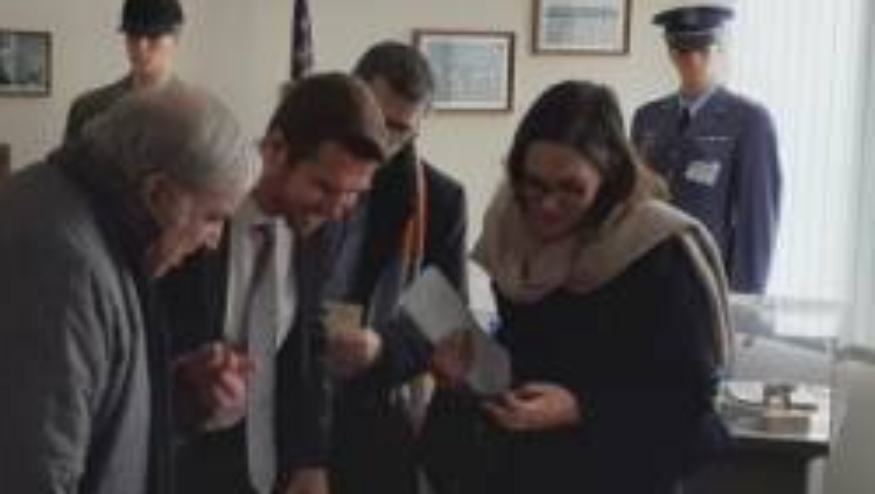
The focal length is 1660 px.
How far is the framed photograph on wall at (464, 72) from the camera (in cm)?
543.4
